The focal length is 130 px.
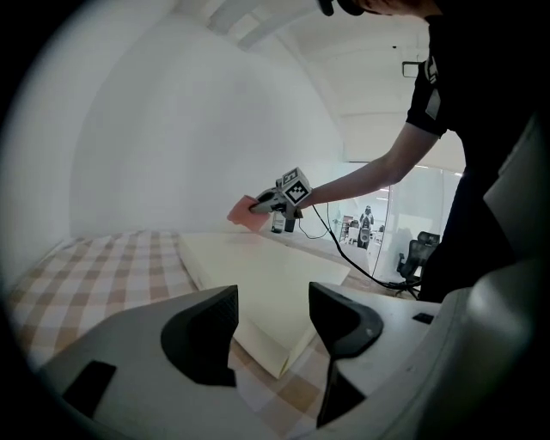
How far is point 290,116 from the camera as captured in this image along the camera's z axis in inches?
33.90

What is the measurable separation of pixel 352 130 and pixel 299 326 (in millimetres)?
3543

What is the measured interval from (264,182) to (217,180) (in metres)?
0.306

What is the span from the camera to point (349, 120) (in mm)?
2307

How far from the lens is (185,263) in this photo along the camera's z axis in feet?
0.827

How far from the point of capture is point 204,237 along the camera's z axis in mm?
312

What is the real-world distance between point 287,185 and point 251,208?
0.142m

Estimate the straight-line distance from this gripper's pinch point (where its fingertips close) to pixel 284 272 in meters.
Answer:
0.108

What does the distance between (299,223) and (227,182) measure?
84.7cm

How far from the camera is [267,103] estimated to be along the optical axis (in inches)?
26.69

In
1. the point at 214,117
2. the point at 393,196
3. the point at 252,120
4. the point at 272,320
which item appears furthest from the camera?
the point at 393,196

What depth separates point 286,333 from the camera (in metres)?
0.094

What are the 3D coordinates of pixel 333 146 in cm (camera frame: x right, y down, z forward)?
(84.9, -107.0, 165.8)

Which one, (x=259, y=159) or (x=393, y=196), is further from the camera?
(x=393, y=196)

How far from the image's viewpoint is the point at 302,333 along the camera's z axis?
0.315 feet

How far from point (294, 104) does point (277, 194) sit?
101.9 cm

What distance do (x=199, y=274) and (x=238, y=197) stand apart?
21.01 inches

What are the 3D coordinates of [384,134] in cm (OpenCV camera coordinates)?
(241.4, -187.7, 203.4)

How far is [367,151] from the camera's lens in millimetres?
2322

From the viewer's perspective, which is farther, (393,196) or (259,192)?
(393,196)

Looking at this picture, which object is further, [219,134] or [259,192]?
[259,192]

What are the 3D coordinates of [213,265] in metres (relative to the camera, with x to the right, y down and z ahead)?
(-0.098, 0.073, 0.189)

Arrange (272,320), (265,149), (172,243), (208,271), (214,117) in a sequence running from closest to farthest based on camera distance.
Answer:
(272,320), (208,271), (172,243), (214,117), (265,149)

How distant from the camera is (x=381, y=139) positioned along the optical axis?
6.877 ft

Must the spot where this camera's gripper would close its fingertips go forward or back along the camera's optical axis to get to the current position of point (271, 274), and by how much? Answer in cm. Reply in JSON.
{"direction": "forward", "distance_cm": 8.9}

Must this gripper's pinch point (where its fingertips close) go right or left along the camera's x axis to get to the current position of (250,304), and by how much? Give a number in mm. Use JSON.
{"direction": "left", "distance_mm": 34}

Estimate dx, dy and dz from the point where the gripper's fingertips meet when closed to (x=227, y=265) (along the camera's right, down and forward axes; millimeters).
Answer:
(-85, 22, 87)
